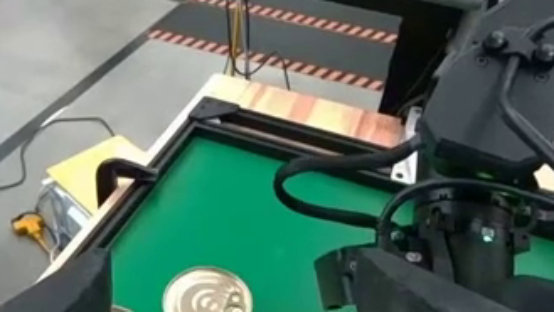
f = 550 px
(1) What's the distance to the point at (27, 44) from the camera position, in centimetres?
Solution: 259.1 cm
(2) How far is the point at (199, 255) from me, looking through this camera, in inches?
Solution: 24.5 in
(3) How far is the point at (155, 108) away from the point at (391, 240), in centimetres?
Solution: 207.0 cm
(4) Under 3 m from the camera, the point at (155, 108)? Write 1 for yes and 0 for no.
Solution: 1
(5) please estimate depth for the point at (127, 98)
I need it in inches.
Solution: 91.2 in
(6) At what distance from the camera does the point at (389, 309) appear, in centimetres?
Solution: 9.4 cm
